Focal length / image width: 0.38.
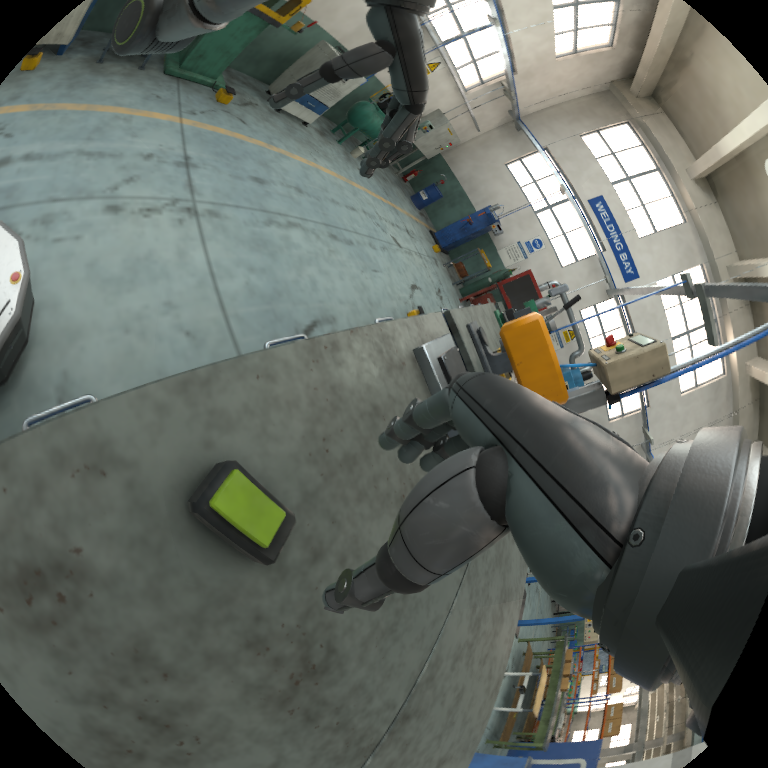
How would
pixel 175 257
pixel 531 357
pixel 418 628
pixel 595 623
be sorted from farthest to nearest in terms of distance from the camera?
pixel 175 257, pixel 531 357, pixel 418 628, pixel 595 623

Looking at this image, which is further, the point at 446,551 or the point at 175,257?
the point at 175,257

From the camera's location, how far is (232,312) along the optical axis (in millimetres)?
1327

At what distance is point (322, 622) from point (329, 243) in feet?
8.248

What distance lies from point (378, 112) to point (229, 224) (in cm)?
336.2

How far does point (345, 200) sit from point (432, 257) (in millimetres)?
2522

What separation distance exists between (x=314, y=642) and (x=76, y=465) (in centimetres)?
37.9

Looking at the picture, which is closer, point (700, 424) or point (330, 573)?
point (330, 573)

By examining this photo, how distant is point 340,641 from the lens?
33.1 centimetres

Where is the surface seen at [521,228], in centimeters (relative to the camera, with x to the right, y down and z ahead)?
(305.5, -345.5, 539.4)

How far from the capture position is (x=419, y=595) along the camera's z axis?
518 mm

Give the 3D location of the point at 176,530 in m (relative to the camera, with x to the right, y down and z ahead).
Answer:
(-0.224, 0.158, 0.234)

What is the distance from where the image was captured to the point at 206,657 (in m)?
0.183

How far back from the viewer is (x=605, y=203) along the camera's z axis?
4.257m

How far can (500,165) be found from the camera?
5076mm

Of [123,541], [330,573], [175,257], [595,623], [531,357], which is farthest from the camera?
[175,257]

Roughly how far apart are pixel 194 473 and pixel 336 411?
0.275 meters

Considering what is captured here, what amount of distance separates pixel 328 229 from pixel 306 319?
1.112m

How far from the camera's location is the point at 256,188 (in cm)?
169.0

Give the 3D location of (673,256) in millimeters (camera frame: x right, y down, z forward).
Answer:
(6445, -2839, 3781)

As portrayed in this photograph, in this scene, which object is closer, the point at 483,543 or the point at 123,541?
the point at 483,543

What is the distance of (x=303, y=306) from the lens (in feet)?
5.872

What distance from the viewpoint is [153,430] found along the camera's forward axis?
251 mm
